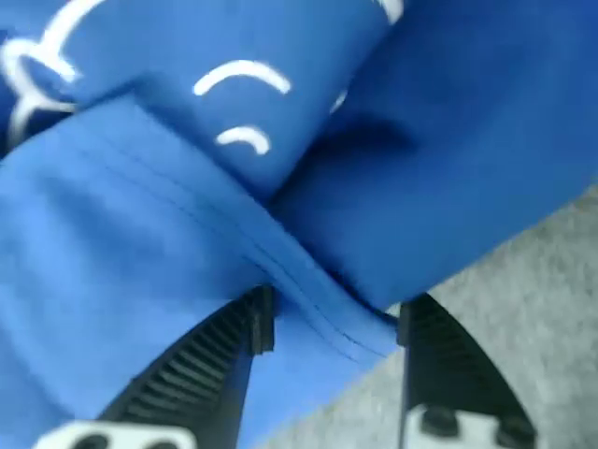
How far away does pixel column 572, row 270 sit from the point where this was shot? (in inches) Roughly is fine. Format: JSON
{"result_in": 5}
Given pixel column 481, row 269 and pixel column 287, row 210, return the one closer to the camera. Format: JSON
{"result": "pixel column 287, row 210"}
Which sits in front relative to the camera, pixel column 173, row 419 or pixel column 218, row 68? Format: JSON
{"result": "pixel column 173, row 419"}
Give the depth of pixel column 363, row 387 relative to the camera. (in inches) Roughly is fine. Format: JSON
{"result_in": 6}
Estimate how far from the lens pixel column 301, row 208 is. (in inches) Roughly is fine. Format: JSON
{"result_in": 5}
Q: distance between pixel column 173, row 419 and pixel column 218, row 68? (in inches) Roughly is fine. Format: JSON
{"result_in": 3}
